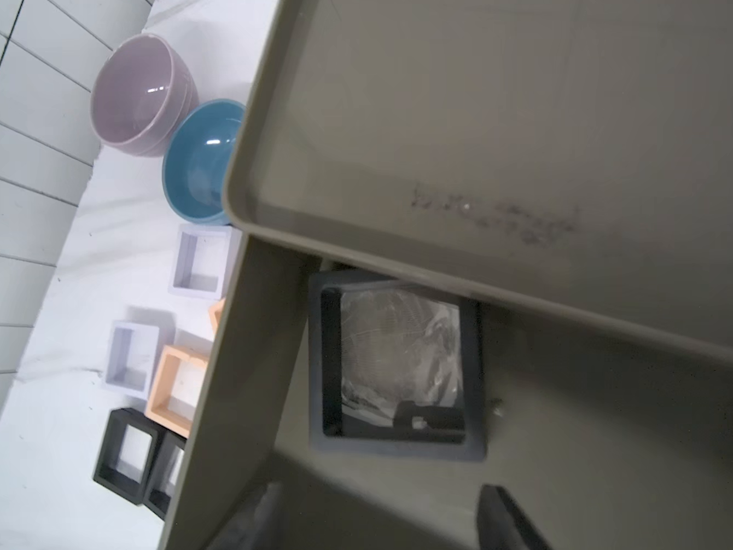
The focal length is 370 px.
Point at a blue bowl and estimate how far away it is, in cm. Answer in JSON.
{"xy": [199, 152], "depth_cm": 38.7}
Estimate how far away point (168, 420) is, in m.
0.36
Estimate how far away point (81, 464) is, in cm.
40.6
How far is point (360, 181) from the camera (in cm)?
10.7
